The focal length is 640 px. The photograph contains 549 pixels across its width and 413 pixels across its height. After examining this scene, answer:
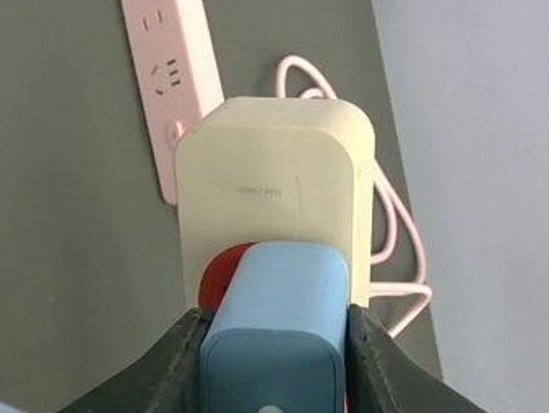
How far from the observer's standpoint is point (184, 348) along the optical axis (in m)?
0.115

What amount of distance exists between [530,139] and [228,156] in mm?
482

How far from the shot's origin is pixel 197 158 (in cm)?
15.0

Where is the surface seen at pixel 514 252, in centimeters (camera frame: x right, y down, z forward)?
(21.8, 4.2, 57.5)

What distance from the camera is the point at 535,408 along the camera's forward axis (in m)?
0.560

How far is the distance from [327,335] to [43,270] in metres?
0.243

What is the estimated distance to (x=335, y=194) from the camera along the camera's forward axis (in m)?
0.146

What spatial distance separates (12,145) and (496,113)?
429mm

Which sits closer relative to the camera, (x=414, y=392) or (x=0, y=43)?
(x=414, y=392)

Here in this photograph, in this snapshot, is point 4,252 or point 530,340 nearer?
point 4,252

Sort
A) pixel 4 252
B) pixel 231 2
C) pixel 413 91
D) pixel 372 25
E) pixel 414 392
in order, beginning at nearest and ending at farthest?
pixel 414 392
pixel 4 252
pixel 231 2
pixel 372 25
pixel 413 91

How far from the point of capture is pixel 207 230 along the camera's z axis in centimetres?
15.6

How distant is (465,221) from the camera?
23.91 inches

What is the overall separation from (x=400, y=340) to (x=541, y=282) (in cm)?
14.3

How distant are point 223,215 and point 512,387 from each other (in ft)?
1.666

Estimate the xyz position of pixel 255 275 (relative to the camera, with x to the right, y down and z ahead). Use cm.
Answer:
(-0.4, 1.5, 13.6)

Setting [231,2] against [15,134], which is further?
[231,2]

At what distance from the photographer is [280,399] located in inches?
4.77

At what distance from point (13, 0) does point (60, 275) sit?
0.151 m

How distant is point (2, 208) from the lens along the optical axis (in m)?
0.318

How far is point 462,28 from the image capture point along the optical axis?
610mm

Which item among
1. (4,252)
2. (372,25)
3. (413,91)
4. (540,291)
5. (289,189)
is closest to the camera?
(289,189)

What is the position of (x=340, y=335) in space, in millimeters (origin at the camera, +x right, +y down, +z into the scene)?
(13, 25, 124)
